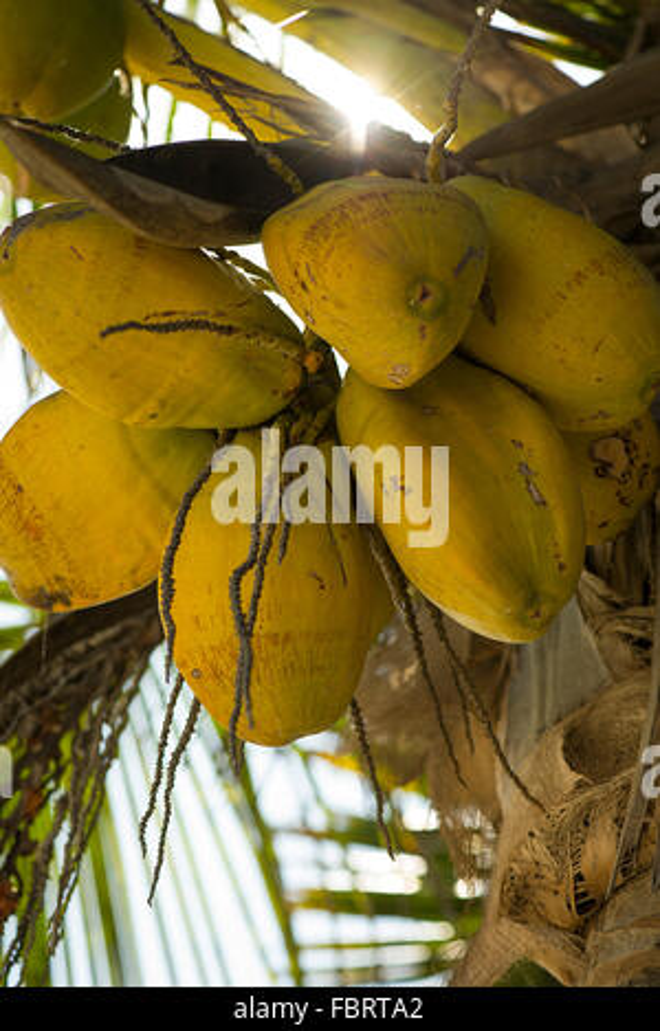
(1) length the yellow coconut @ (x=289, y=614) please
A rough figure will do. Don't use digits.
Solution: Twenty-two centimetres.
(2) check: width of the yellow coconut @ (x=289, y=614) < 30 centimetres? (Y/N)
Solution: Y.
